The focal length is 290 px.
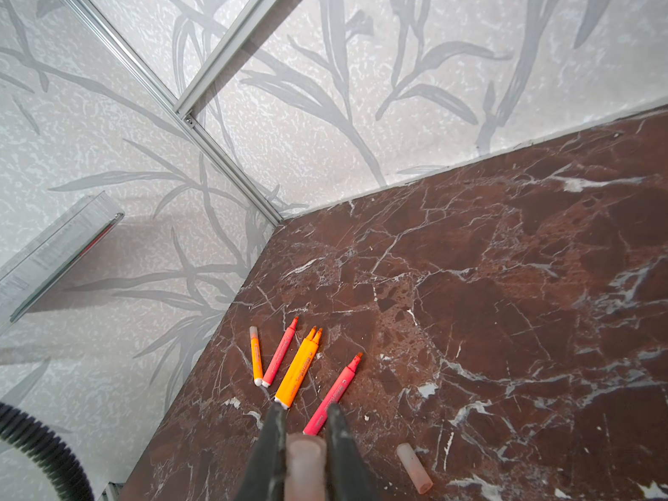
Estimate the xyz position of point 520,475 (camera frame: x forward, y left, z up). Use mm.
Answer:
(247, -148, -169)

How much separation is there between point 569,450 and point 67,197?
83.9cm

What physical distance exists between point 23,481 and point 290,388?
0.550 meters

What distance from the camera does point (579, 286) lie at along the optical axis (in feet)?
1.022

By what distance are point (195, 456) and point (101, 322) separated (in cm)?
34.4

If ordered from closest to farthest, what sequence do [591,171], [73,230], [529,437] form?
1. [529,437]
2. [591,171]
3. [73,230]

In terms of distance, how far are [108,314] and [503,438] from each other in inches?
28.22

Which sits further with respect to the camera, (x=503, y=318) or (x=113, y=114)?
(x=113, y=114)

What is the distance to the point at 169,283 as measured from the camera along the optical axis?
0.677 m

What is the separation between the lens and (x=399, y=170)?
633 millimetres

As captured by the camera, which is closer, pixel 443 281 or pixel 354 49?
pixel 443 281

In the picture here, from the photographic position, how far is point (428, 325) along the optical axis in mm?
374

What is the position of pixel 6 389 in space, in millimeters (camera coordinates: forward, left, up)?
(454, 600, -239)

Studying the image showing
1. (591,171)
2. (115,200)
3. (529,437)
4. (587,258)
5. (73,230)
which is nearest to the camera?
(529,437)

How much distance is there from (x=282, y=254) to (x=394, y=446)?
0.502 meters

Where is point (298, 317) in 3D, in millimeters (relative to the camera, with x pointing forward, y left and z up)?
(533, 70, -118)

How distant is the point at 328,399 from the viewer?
1.209 ft

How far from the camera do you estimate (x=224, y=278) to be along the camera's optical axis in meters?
0.786

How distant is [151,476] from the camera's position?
488 millimetres

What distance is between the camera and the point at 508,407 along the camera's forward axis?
0.279 meters

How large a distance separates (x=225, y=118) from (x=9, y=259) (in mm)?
519

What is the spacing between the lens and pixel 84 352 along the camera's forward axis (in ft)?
1.778

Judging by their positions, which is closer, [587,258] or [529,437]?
[529,437]
